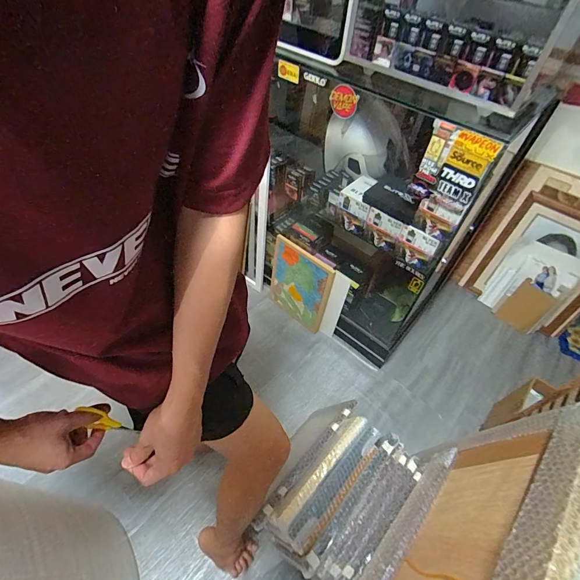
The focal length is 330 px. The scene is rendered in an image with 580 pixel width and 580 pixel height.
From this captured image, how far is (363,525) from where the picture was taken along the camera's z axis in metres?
0.70

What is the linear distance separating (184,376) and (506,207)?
1.60 meters

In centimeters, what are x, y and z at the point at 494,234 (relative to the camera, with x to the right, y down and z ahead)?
(94.8, -25.8, 155.0)

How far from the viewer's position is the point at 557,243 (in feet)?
4.46

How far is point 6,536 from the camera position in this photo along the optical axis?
0.52m

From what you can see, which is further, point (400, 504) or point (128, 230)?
point (400, 504)

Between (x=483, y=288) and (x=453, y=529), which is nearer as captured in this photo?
(x=453, y=529)

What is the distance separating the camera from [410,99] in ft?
2.48

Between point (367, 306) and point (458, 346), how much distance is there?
0.59 meters

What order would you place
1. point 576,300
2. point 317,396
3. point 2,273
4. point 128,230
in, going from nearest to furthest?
1. point 2,273
2. point 128,230
3. point 317,396
4. point 576,300

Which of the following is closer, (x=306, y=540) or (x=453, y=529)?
(x=453, y=529)

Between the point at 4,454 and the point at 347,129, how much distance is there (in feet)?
3.55

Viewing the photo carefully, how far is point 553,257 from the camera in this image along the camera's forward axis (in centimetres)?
138.3

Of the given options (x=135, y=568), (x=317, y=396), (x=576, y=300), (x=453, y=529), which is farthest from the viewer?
(x=576, y=300)

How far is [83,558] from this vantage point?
0.70 meters

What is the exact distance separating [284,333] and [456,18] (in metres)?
1.14

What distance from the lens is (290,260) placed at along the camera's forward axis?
131.4cm

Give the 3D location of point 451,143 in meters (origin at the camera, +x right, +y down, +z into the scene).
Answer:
(0.351, -0.319, 0.728)

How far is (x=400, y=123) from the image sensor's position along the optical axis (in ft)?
3.69

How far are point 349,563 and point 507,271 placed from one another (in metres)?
1.38

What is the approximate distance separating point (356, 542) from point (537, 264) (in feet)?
4.37

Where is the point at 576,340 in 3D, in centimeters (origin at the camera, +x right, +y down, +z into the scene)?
(131.1, 23.3, 152.9)

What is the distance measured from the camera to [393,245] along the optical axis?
97.5cm
